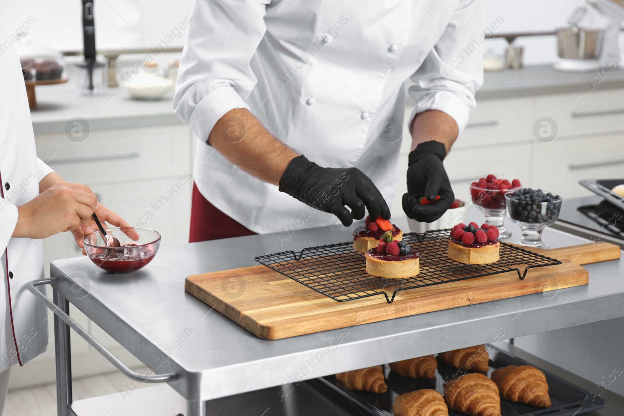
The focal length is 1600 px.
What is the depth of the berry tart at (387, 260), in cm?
240.5
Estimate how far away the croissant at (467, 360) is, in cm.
261.2
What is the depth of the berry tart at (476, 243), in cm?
248.0
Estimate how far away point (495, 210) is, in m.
2.689
